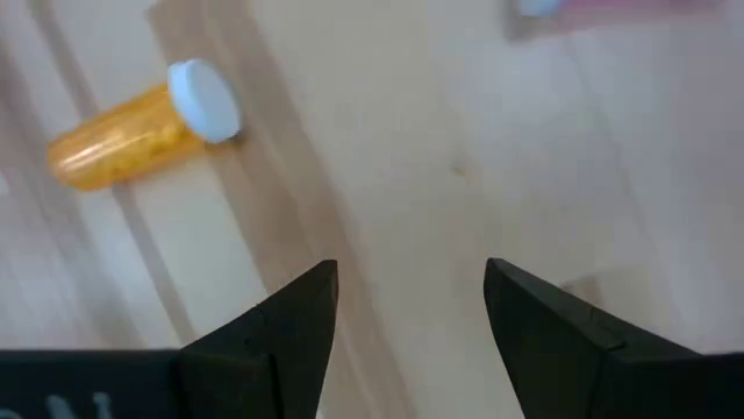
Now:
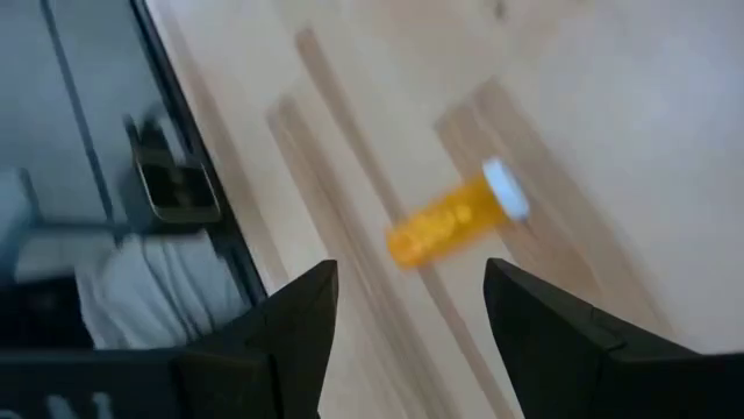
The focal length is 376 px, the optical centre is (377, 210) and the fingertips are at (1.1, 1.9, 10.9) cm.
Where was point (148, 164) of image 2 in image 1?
out of view
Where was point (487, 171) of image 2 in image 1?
[173, 74]
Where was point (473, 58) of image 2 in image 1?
out of view
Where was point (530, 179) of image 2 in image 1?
[247, 92]
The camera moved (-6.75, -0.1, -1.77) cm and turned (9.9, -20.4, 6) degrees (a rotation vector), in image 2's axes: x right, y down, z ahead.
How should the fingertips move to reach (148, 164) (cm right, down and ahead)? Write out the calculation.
Same point in image 1: out of view, so can't triangulate
Depth by eye ~ 22.2 cm
Right of the camera ~ -13.7 cm
Down from the camera ~ -2.8 cm
Offset = (right, down, depth) - fingertips = (-13.7, -2.8, 22.2) - (1.1, 1.9, 10.9) = (-14.8, -4.7, 11.3) cm
Between the fingers? no
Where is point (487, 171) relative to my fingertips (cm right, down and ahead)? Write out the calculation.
Same point in image 1: (173, 74)
Lens distortion: small
Without the rotation = (173, 74) rotated by (-9.9, 20.4, -6) degrees = (320, 167)
Shift in x = 320 - 487 = -167 px
Pixels from centre = 320 - 377 = -57 px
Depth = (focal length * move right - pixels from centre * move ahead) / shift = (376 * (-6.75) - (-57) * (-1.77)) / (-167) = (-2538 - 100.89) / (-167) = -2638.89 / (-167) = 15.8 cm
Right of the camera = (x - centre x) * depth / focal length = (487 - 377) * 15.8 / 376 = 4.6 cm
Down from the camera = (y - centre y) * depth / focal length = (171 - 210) * 15.8 / 376 = -1.6 cm
Offset = (right, down, depth) - fingertips = (4.6, -1.6, 15.8) - (1.1, 1.9, 10.9) = (3.5, -3.5, 4.9) cm
Between the fingers? no
